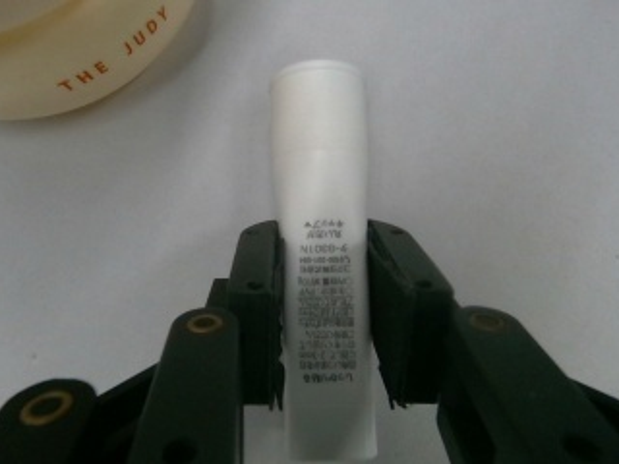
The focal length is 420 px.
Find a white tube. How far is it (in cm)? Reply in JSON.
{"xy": [320, 120], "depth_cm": 9.0}
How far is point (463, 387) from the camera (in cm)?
6.5
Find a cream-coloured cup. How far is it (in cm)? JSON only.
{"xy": [31, 72], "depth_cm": 9.2}
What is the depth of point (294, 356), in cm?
8.5
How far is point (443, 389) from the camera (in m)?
0.071
